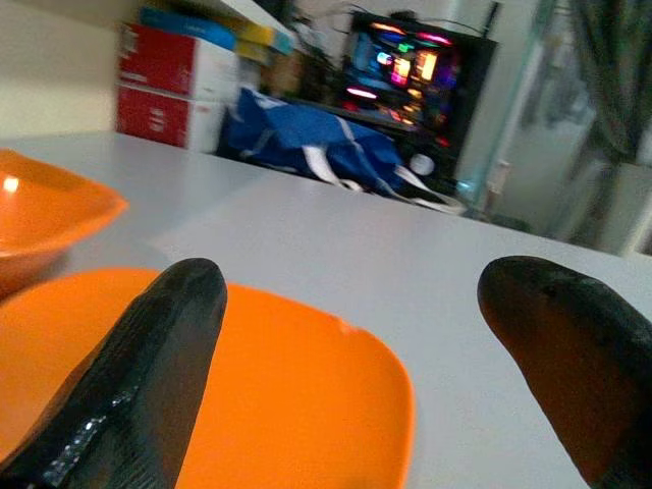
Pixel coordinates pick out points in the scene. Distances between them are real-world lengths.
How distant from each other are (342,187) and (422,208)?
149 millimetres

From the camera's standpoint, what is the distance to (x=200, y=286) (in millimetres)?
86

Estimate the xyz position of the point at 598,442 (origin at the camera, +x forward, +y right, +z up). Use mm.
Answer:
(68, 45, -33)

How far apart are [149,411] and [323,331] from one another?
0.21 metres

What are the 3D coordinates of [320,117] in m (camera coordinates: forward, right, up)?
(0.854, -0.011, 0.256)

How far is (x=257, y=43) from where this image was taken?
886 mm

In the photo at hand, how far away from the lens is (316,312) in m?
0.28

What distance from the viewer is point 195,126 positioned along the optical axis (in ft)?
2.62

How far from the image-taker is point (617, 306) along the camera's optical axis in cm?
6.9

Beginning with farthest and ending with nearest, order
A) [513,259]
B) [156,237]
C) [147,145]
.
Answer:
[147,145]
[156,237]
[513,259]

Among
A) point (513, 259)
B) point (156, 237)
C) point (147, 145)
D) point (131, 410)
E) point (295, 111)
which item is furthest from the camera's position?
point (295, 111)

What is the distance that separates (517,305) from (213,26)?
854 millimetres

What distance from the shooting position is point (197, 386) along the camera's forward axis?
8.3cm

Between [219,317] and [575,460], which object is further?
[219,317]

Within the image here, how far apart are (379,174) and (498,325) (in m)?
0.85

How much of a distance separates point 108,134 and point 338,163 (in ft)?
1.45

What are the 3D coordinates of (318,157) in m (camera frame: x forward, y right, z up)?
(0.835, -0.015, 0.170)

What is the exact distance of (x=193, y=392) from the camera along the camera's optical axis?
3.14 inches

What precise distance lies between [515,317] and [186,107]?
79.3cm

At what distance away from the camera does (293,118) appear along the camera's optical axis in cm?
83.7

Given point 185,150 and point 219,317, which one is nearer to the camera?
point 219,317

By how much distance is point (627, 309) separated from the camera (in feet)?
0.22

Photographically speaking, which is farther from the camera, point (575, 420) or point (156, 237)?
point (156, 237)
